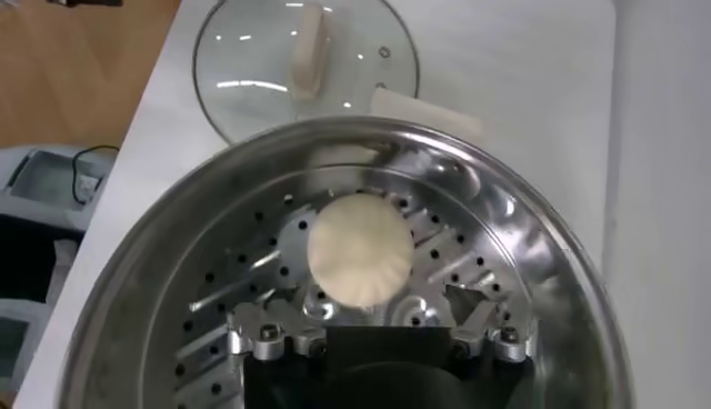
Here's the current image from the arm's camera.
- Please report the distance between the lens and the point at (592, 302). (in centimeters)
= 21.1
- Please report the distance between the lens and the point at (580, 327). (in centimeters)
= 21.5
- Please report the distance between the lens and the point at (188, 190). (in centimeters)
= 20.2
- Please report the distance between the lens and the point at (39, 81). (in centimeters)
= 118.5
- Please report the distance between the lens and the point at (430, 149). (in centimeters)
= 23.3
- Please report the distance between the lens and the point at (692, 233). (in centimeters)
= 46.9
